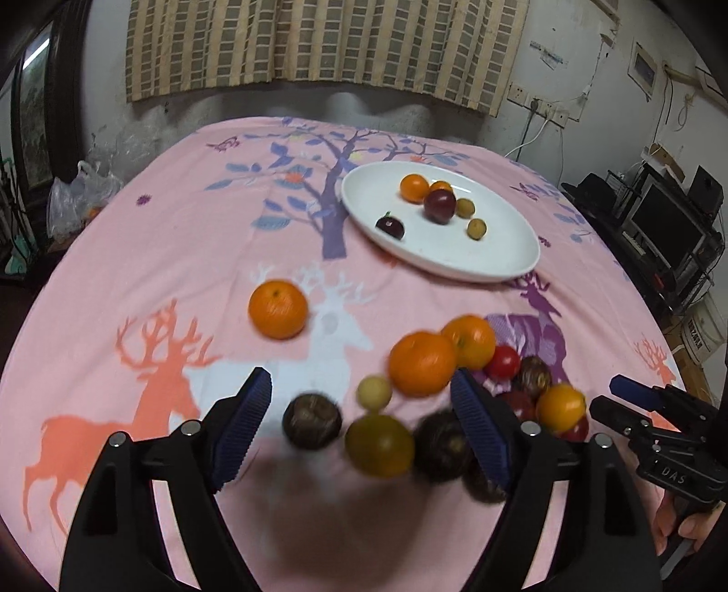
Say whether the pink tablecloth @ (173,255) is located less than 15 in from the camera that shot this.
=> Yes
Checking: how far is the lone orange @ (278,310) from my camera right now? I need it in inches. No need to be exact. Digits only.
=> 7
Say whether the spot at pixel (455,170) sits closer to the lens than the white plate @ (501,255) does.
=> No
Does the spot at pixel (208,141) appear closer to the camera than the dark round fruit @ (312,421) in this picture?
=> No
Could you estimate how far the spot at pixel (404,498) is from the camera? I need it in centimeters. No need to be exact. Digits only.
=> 14
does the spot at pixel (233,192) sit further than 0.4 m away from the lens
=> No
